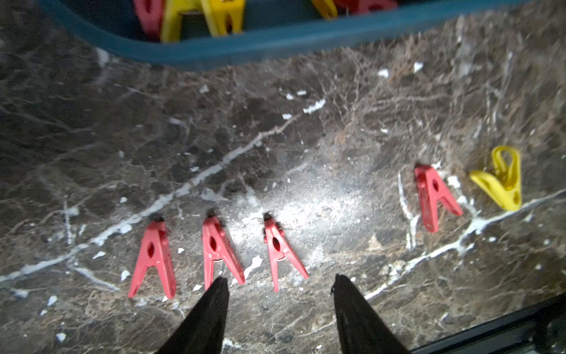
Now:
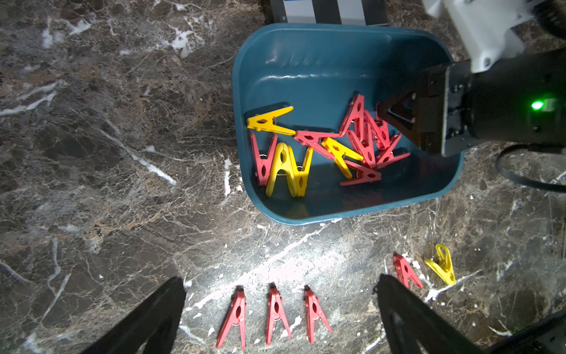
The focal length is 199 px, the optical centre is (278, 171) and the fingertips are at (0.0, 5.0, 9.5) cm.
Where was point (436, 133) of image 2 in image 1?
out of view
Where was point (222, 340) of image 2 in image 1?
[134, 286]
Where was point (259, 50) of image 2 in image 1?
out of view
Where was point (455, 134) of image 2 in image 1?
out of view
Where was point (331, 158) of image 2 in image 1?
out of view
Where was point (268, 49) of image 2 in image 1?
out of view
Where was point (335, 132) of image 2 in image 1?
out of view
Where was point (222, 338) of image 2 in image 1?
[134, 283]
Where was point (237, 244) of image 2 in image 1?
[139, 151]
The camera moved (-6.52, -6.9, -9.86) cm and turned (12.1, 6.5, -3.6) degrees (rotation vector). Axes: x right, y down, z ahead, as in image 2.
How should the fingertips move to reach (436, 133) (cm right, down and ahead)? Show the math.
In image 1: out of view, so can't triangulate
Estimated depth: about 15.7 cm
Right of the camera: about 12.6 cm
Down from the camera: about -2.8 cm
Offset = (right, down, depth) - fingertips = (12.6, -2.8, 15.7) - (0.0, 5.0, 9.5) = (12.6, -7.8, 6.2) cm
Is that point where the fingertips would close? no
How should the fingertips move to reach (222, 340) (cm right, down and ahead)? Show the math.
In image 1: (134, 286)
Lens distortion: small
Corrected for the turn = (134, 286) rotated by (-12.1, -6.5, 3.6) degrees = (55, 355)
Disparity in x = 55 - 222 = -167 px
Pixels from centre = 55 - 278 = -223 px
Depth = (focal length * move right - pixels from centre * move ahead) / disparity = (199 * (-6.52) - (-223) * (-9.86)) / (-167) = (-1297.48 - 2198.78) / (-167) = -3496.26 / (-167) = 20.9 cm
Right of the camera: about -5.9 cm
Down from the camera: about 16.6 cm
Offset = (right, down, depth) - fingertips = (-5.9, 16.6, 20.9) - (0.0, 5.0, 9.5) = (-5.9, 11.6, 11.4) cm
Is that point where the fingertips would close? no
